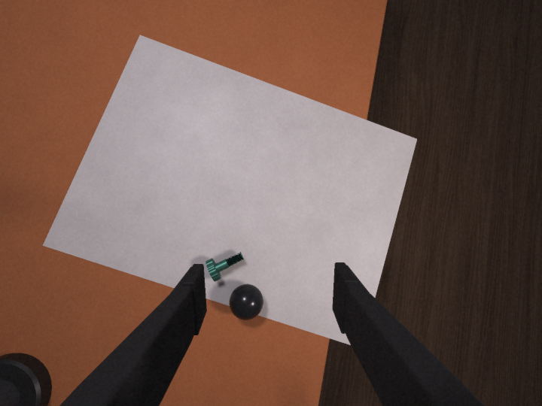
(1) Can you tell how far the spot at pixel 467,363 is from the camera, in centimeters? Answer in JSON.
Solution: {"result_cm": 132.8}
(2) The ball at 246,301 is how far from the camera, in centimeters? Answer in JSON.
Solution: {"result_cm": 32.1}
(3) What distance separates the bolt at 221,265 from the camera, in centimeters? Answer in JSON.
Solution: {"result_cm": 34.5}
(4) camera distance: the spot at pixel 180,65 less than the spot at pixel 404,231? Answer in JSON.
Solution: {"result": true}
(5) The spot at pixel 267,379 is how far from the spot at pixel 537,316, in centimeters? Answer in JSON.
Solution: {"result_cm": 175.9}
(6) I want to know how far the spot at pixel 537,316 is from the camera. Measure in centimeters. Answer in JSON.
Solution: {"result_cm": 139.5}
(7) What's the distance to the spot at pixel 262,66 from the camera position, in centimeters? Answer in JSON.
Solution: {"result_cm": 40.6}
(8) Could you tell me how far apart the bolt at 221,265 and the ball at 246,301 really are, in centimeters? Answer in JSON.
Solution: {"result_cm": 5.5}
